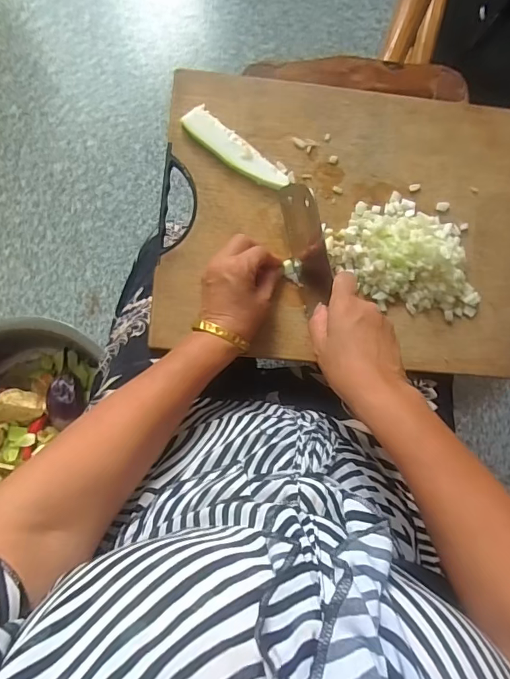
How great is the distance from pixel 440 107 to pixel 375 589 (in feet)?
1.637

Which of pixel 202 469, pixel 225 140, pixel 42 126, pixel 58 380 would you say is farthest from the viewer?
pixel 42 126

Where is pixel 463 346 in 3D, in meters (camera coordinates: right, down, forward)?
(0.225, 0.008, 0.490)

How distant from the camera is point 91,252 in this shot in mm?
853

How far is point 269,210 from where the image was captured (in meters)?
0.482

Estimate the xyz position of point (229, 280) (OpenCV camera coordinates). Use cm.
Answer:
(-2.3, -5.3, 40.6)

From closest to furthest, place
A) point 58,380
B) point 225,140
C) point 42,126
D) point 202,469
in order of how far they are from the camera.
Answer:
point 202,469, point 225,140, point 58,380, point 42,126

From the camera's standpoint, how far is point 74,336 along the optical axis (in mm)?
771

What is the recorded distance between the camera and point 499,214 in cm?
49.8

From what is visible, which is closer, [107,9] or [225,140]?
[225,140]

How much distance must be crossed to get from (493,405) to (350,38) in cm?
80.2

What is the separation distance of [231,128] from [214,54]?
22.34 inches

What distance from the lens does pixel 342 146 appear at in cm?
48.7

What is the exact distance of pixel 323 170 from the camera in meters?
0.487

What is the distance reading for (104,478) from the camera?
300 millimetres

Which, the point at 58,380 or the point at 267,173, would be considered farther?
the point at 58,380

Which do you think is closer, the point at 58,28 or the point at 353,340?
the point at 353,340

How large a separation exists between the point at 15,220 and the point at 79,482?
28.53 inches

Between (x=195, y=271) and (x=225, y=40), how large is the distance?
27.50 inches

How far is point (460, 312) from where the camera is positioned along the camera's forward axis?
49.0 centimetres

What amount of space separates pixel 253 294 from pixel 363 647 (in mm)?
300

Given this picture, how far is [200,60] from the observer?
0.918 metres

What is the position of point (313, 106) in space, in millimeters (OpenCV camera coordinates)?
(64, -252, 490)
